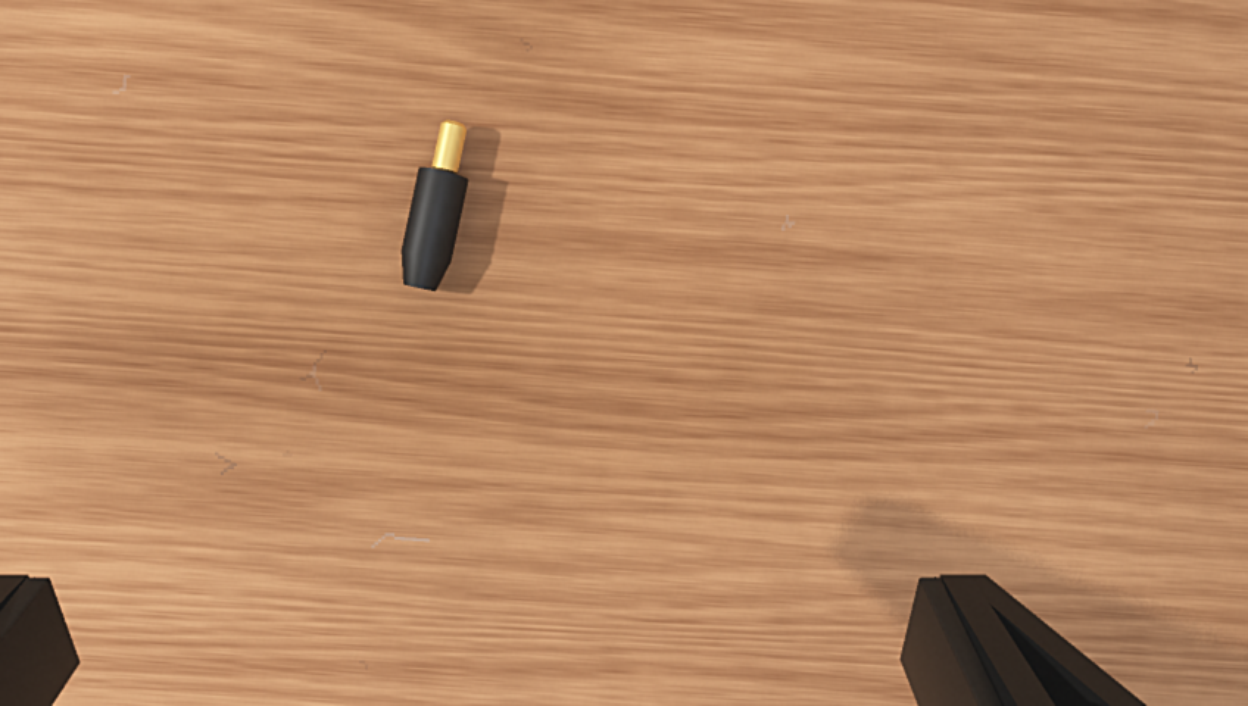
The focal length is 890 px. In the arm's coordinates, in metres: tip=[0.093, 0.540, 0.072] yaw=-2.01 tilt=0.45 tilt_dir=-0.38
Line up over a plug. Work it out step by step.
Plug: at (434, 212)
Spot straight below the gripper: (557, 461)
Offset right in the picture: about -0.025 m
Offset up in the picture: about 0.053 m
Picture right, in the arm's axes = (cos(yaw), sin(yaw)) = (cos(-2.01), sin(-2.01)) = (-0.425, -0.905)
Picture up, in the arm's axes = (-sin(yaw), cos(yaw)) = (0.905, -0.425)
Move = offset right * picture right + offset up * picture up = -0.025 * (-0.425, -0.905) + 0.053 * (0.905, -0.425) = (0.059, 0.000) m
New position = tip + move = (0.093, 0.540) + (0.059, 0.000) = (0.152, 0.540) m
Length of the move = sqrt(0.059^2 + 0.000^2) = 0.059 m
Lined up before the move (within 0.02 m)? 0.059 >= 0.02, so no
